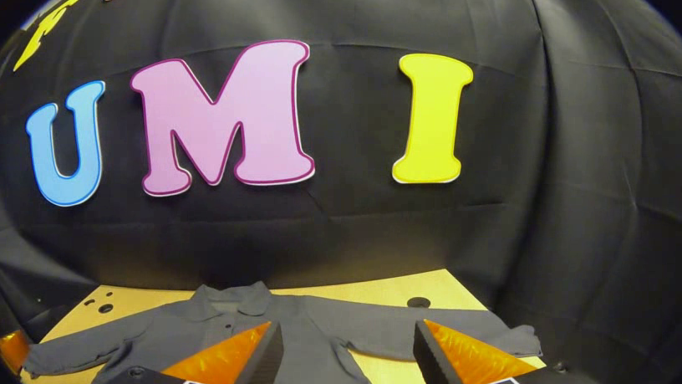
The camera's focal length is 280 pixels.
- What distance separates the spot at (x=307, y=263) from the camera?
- The depth of the spot at (x=307, y=263) is 0.604 m.
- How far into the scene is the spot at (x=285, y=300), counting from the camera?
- The camera's distance to the spot at (x=285, y=300) comes out to 0.584 m.
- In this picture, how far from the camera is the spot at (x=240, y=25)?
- From the lens, the spot at (x=240, y=25) is about 0.391 m away.
